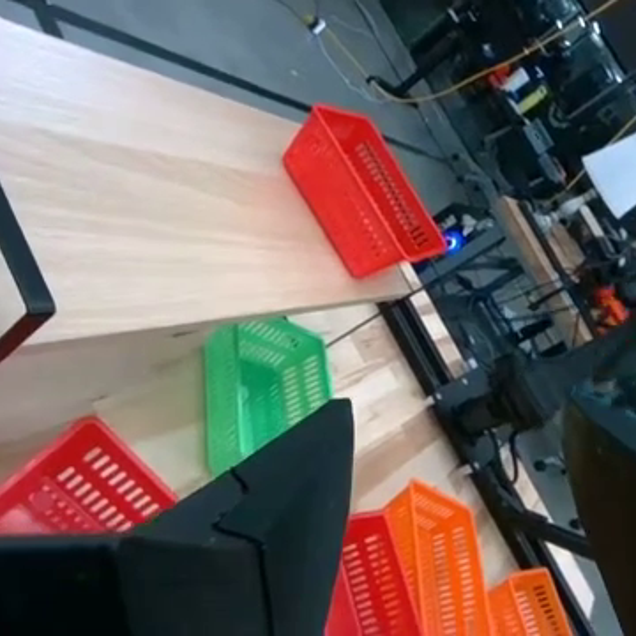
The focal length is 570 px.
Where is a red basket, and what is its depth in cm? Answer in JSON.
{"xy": [341, 166], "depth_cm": 46.5}
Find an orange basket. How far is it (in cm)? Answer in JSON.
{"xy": [447, 514], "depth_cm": 63.0}
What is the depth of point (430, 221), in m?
0.508
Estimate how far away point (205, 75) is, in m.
2.530
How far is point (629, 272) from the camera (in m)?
2.055
